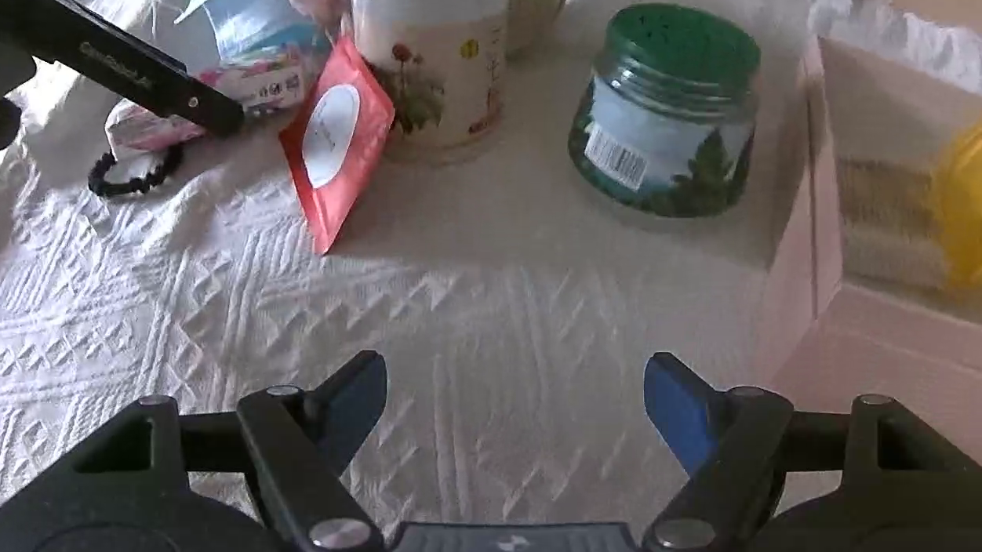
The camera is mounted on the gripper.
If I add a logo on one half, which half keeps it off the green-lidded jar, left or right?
Left.

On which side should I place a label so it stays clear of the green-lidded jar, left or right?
Left.

